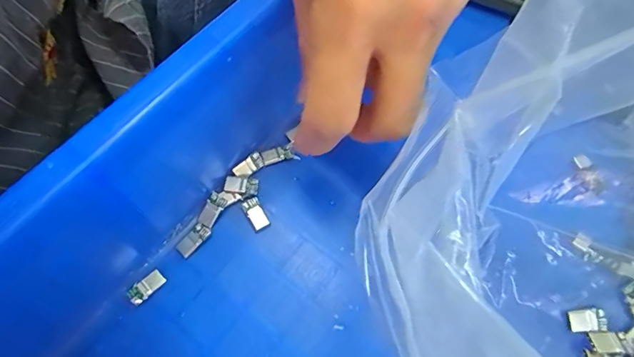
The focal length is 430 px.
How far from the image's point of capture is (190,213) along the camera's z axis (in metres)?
0.196

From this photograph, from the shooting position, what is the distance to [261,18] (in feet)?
0.551

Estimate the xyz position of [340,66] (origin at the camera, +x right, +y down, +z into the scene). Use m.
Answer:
(0.008, -0.037, 0.139)

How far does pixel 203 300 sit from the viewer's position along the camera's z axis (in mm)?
183

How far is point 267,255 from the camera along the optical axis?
0.623ft

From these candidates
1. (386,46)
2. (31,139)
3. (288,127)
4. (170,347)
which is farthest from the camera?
(31,139)

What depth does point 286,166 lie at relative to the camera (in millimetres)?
208

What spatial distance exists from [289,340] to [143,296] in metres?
0.064

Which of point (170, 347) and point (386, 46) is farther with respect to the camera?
point (170, 347)

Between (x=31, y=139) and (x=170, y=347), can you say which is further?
(x=31, y=139)

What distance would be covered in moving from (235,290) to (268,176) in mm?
55

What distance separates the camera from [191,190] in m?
0.194

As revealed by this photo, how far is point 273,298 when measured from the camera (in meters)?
0.183

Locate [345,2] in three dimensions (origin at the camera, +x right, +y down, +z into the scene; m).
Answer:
(0.008, -0.052, 0.127)

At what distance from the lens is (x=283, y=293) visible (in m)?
0.184

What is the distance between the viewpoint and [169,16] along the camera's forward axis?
0.263m

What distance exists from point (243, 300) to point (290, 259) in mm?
26

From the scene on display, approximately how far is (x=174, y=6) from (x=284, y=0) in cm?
12.4

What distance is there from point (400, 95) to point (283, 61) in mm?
62

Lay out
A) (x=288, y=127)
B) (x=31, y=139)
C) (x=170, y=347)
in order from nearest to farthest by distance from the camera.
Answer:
(x=170, y=347)
(x=288, y=127)
(x=31, y=139)

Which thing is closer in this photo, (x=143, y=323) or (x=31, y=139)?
(x=143, y=323)

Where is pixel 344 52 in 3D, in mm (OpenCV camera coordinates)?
(9, -40, 136)
